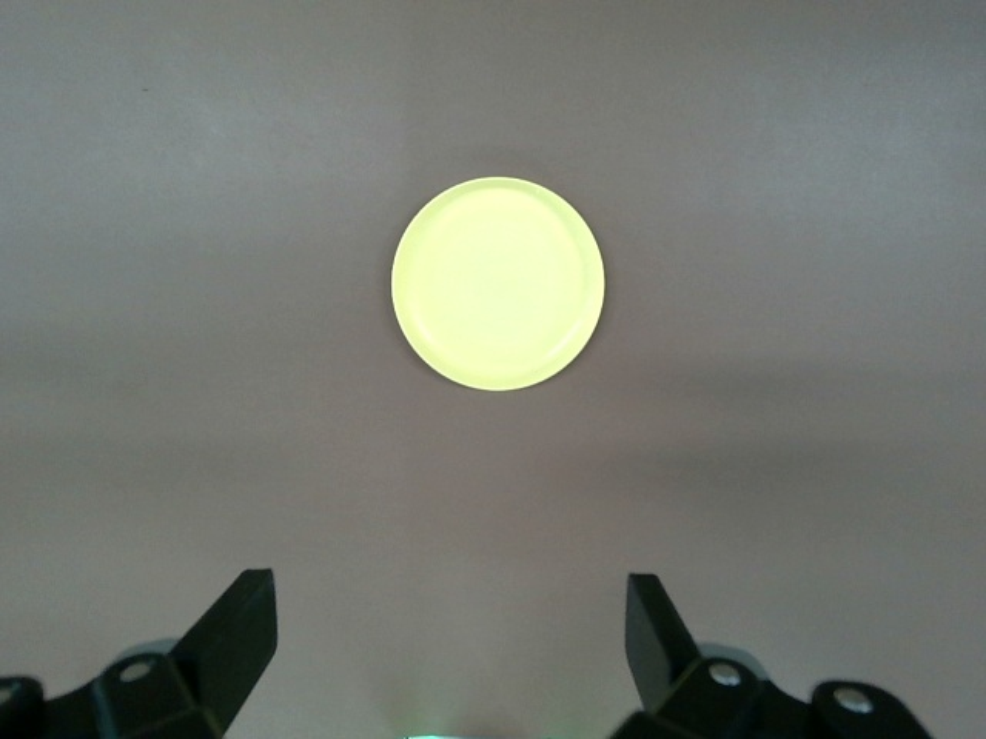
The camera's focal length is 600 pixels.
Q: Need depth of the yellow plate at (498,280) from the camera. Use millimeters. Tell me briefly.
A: Looking through the camera, the yellow plate at (498,280) is about 532 millimeters away.
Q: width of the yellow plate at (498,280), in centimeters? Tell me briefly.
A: The real width of the yellow plate at (498,280) is roughly 19 centimeters.
